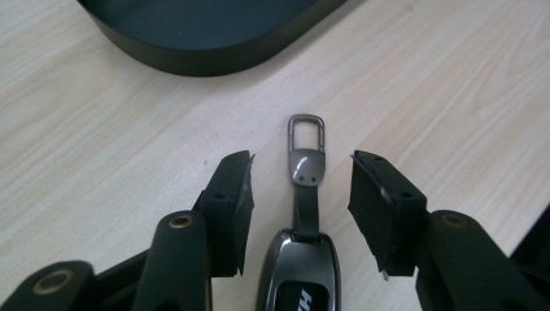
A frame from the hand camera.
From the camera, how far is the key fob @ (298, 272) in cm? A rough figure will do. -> 13
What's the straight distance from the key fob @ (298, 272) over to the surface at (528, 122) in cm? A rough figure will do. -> 18
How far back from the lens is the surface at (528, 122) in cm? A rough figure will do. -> 18
